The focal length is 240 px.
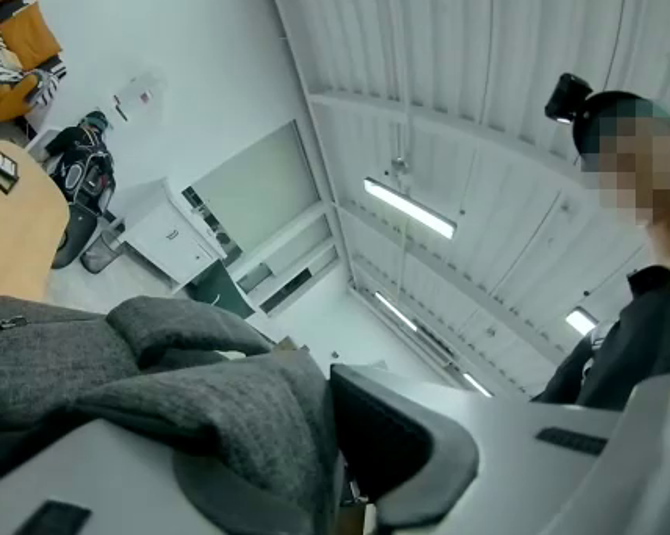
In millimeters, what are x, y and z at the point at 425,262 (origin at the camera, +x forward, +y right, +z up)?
(2910, 1144, 65)

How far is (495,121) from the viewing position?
1.263 metres

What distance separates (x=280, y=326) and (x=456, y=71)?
5.020 meters

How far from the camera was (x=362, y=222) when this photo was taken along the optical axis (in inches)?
136.74

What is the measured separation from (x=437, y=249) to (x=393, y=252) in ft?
3.216

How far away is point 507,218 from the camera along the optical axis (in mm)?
1703

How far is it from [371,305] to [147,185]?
4.654 meters

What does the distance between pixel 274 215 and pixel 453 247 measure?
2.475 metres

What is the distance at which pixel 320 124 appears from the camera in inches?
101.45

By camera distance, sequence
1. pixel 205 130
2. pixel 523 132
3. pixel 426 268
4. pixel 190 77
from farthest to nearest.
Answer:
pixel 426 268 → pixel 205 130 → pixel 190 77 → pixel 523 132

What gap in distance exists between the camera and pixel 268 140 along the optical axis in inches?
102.38

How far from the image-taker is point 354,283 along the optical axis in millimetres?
5616

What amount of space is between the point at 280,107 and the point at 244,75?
553mm

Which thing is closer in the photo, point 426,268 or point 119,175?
point 119,175

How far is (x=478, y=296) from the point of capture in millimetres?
2549

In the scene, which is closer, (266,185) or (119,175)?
(119,175)

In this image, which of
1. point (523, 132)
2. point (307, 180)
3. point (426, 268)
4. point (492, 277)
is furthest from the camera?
point (307, 180)

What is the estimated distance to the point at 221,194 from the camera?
2.652 metres

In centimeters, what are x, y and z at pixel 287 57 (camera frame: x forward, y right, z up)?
(194.0, -47.8, 222.7)

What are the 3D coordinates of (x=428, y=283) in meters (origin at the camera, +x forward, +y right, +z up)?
(3.470, 1.413, -0.254)

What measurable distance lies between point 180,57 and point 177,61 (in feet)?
0.166

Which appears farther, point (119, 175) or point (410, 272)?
point (410, 272)

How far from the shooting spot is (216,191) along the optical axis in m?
2.580
